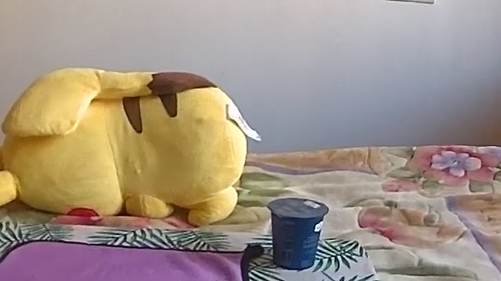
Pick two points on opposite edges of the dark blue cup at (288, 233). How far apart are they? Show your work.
Real size ~ 5.3 cm
Edges: (272, 233), (319, 233)
Size in the image = 319 - 272 = 47 px
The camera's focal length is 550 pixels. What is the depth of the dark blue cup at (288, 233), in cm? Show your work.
Distance = focal length * real size / size in the image = 550 * 5.3 / 47 = 62.0 cm
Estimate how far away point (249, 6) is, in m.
1.709
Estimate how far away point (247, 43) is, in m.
1.747
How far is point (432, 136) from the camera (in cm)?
176.0
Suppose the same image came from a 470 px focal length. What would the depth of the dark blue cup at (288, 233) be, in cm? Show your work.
Distance = focal length * real size / size in the image = 470 * 5.3 / 47 = 53.0 cm
